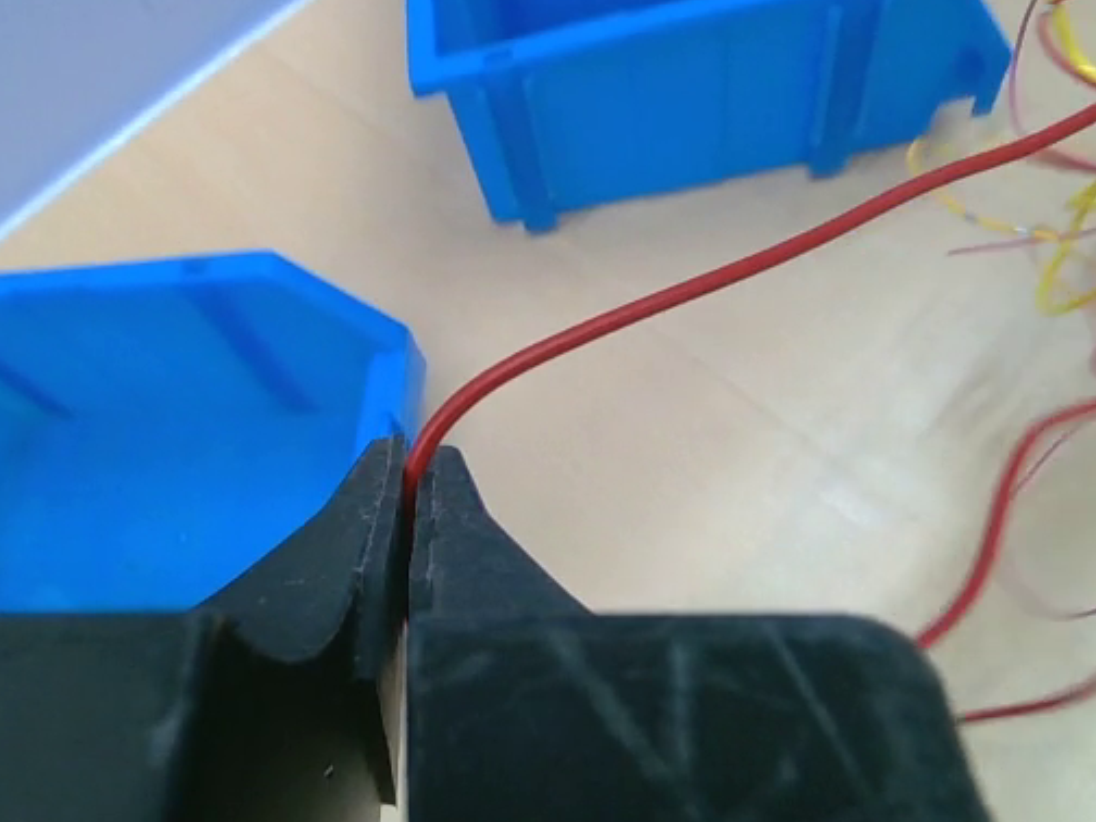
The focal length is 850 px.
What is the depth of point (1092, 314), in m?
0.34
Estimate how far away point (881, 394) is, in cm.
34.2
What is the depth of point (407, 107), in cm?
49.2
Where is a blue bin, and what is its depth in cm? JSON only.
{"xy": [794, 46], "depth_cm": 33.4}
